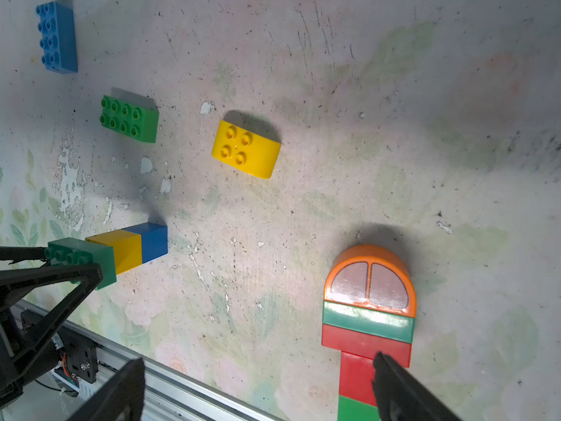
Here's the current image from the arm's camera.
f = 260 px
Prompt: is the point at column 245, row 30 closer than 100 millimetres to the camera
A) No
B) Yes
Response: A) No

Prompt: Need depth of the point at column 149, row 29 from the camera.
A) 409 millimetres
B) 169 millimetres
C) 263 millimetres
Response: C) 263 millimetres

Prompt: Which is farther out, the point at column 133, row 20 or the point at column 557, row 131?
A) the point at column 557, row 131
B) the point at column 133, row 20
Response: B) the point at column 133, row 20

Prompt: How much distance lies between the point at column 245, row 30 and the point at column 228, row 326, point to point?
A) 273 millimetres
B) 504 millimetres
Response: A) 273 millimetres

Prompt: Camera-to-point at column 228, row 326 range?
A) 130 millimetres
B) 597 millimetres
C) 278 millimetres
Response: C) 278 millimetres

